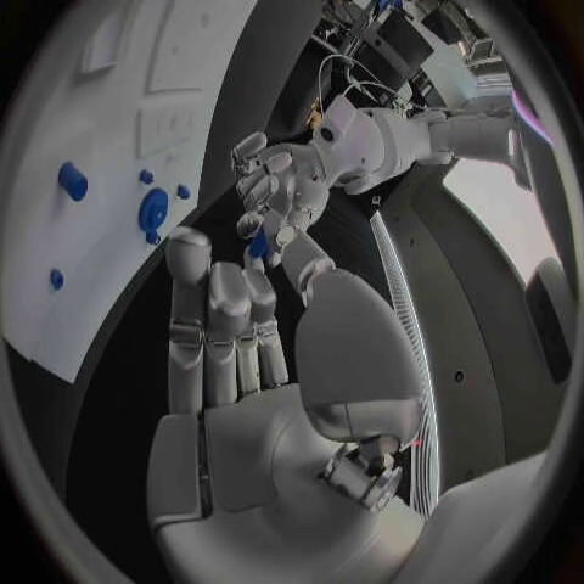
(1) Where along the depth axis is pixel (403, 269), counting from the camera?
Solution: 1.81 m
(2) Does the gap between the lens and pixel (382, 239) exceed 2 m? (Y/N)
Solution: Y
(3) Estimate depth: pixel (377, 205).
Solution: 2.62 m
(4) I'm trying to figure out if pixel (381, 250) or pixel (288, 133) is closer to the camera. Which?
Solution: pixel (288, 133)
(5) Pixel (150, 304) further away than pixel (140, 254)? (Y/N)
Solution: Y
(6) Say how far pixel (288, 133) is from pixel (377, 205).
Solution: 2.28 m
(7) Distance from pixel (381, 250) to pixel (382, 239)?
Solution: 0.18 m
